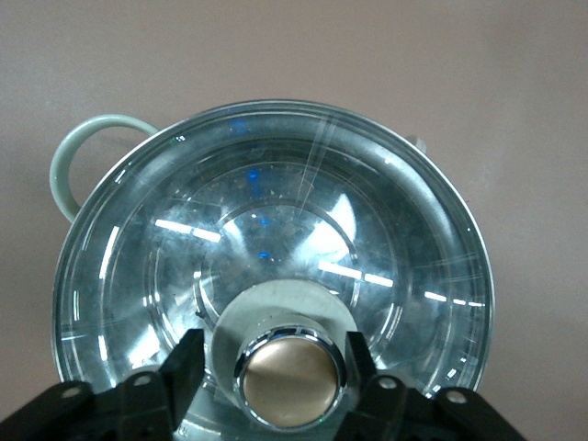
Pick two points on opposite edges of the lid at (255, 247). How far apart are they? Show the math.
Physical span ≈ 22.3 cm
Edges: (64, 244), (485, 251)
Span in the image = √((485 − 64)² + (251 − 244)²) = 421 px
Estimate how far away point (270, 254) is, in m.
0.287
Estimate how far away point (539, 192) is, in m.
0.346
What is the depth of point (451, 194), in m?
0.192
